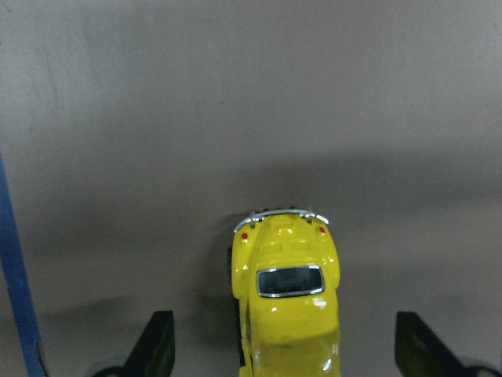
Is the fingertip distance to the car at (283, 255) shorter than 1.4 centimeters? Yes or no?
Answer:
no
